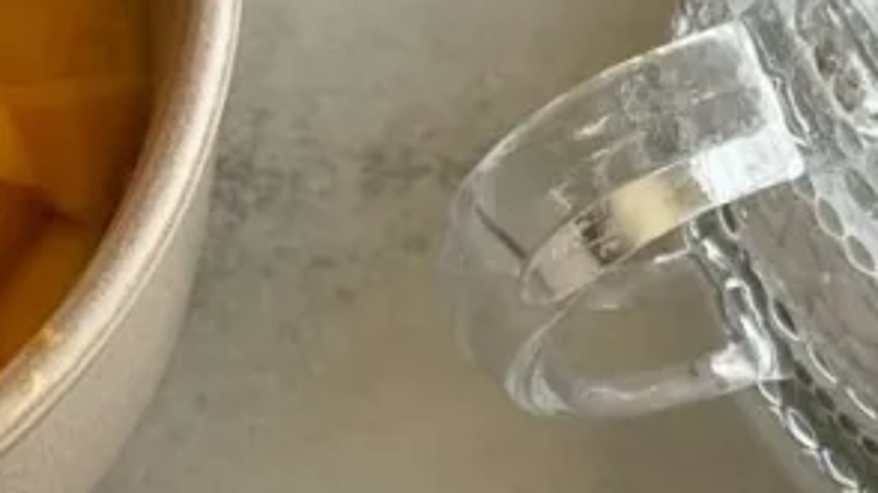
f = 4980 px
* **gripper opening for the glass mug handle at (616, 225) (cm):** 2
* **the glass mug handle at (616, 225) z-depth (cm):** 32
